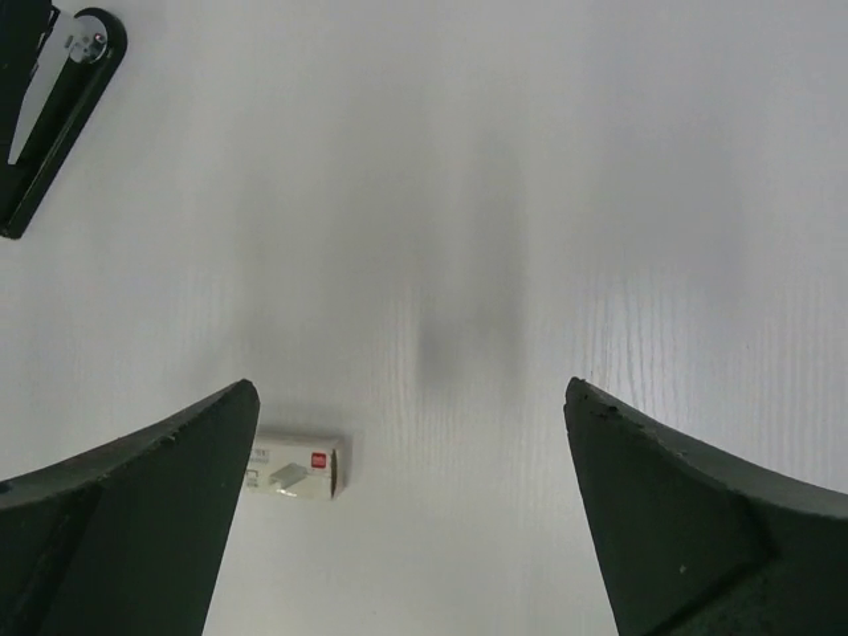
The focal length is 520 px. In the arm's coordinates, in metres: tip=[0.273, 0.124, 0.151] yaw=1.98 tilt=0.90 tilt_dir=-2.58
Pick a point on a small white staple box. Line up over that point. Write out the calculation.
Small white staple box: pixel (296, 467)
Going straight down, the gripper lands at: (460, 364)
Gap right in the picture ~ -0.090 m
Gap up in the picture ~ -0.058 m
Picture right, in the arm's axes = (cos(yaw), sin(yaw)) = (cos(1.98), sin(1.98)) = (-0.398, 0.917)
Picture up, in the arm's axes = (-sin(yaw), cos(yaw)) = (-0.917, -0.398)
Move = gap right * picture right + gap up * picture up = -0.090 * (-0.398, 0.917) + (-0.058) * (-0.917, -0.398) = (0.089, -0.059) m
Target = tip + move = (0.273, 0.124) + (0.089, -0.059) = (0.362, 0.065) m
Length of the move = sqrt(0.089**2 + (-0.059)**2) = 0.107 m
Already lined up (within 0.02 m)? 0.107 >= 0.02, so no
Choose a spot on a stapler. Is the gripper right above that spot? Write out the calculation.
Stapler: pixel (60, 58)
Going straight down, the gripper lands at: (460, 364)
Gap right in the picture ~ -0.222 m
Gap up in the picture ~ 0.168 m
Picture right, in the arm's axes = (cos(yaw), sin(yaw)) = (cos(1.98), sin(1.98)) = (-0.398, 0.917)
Picture up, in the arm's axes = (-sin(yaw), cos(yaw)) = (-0.917, -0.398)
Move = gap right * picture right + gap up * picture up = -0.222 * (-0.398, 0.917) + 0.168 * (-0.917, -0.398) = (-0.066, -0.270) m
Target = tip + move = (0.273, 0.124) + (-0.066, -0.270) = (0.207, -0.146) m
Length of the move = sqrt((-0.066)**2 + (-0.270)**2) = 0.278 m
Lined up (within 0.02 m)? 0.278 >= 0.02, so no
